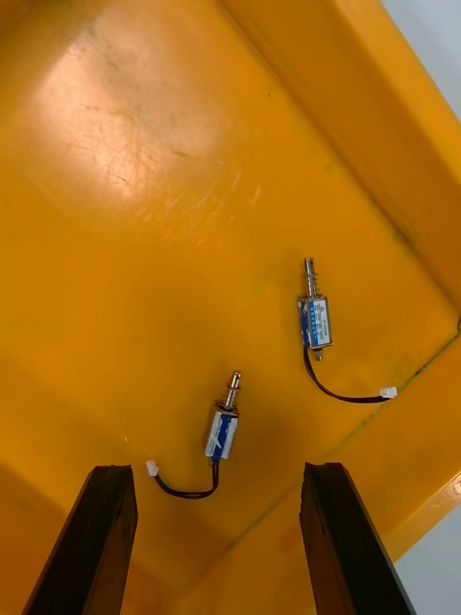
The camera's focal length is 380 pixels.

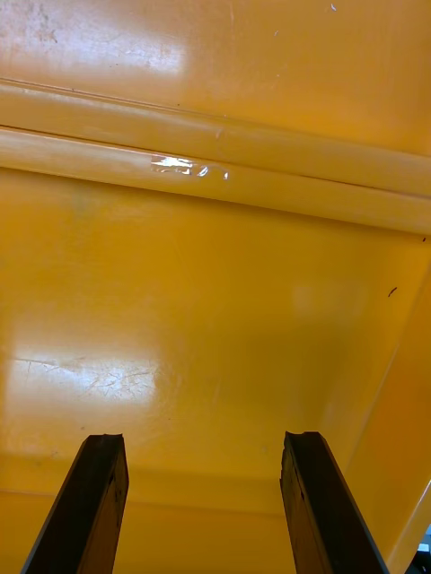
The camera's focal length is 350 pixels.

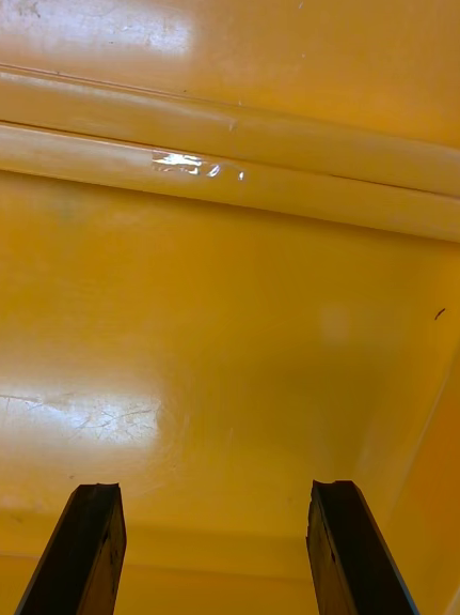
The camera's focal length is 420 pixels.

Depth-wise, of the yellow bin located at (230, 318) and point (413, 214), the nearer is point (413, 214).
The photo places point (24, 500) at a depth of 273 millimeters.
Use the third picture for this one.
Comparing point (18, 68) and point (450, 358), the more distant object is point (450, 358).
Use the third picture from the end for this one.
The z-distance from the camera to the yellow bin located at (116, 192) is 206 millimeters.
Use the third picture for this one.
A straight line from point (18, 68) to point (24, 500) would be 255 millimeters long.
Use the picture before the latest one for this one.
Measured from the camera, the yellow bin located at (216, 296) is 230 millimeters away.
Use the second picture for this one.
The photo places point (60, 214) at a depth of 210 millimeters.
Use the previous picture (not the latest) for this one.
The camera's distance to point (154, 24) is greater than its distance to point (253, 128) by 40 millimeters.
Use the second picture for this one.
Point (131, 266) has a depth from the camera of 222 millimeters.
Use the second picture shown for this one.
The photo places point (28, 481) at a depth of 286 millimeters.
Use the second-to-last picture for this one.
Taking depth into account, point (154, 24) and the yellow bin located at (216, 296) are 154 millimeters apart.
